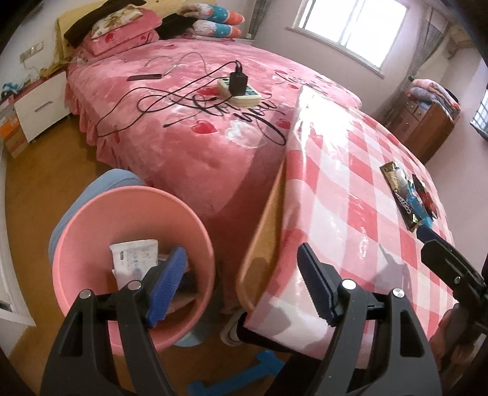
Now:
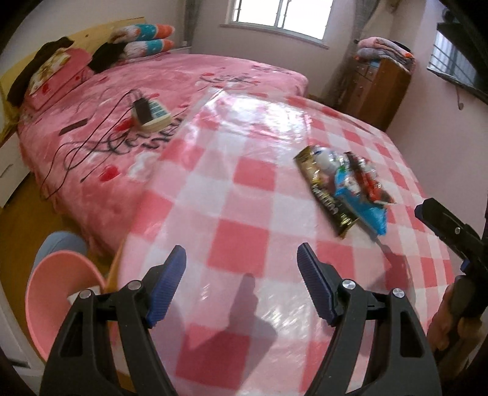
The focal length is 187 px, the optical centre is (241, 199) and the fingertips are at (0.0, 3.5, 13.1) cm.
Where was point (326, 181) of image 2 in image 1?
[401, 190]
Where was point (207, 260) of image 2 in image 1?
[347, 220]
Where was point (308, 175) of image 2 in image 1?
[391, 182]
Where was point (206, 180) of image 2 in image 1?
[334, 162]
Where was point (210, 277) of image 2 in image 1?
[351, 233]
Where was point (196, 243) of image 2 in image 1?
[339, 205]
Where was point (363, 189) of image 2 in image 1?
[423, 203]
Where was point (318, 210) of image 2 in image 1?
[398, 209]
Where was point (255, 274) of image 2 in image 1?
[375, 239]
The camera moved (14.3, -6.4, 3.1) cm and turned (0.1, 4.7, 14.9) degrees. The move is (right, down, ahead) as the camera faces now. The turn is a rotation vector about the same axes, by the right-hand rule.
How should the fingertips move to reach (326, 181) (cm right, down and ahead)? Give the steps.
Same point in image 1: (401, 190)
Lens distortion: too large to triangulate
Depth ≈ 25.7 cm
Right of the camera ≈ 12.6 cm
Down from the camera ≈ -2.6 cm
From the fingertips = (right, down, depth) - fingertips = (12.6, -2.6, 25.7) - (0.0, 3.5, 13.1) = (12.6, -6.1, 12.6) cm
Between the fingers? no
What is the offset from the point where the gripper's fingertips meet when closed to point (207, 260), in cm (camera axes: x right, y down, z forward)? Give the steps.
Same point in image 1: (347, 220)
Lens distortion: too large to triangulate
Depth ≈ 17.1 cm
Right of the camera ≈ -3.2 cm
Down from the camera ≈ 5.9 cm
From the fingertips = (right, down, depth) - fingertips = (-3.2, 5.9, 17.1) - (0.0, 3.5, 13.1) = (-3.2, 2.4, 4.0) cm
Between the fingers? no
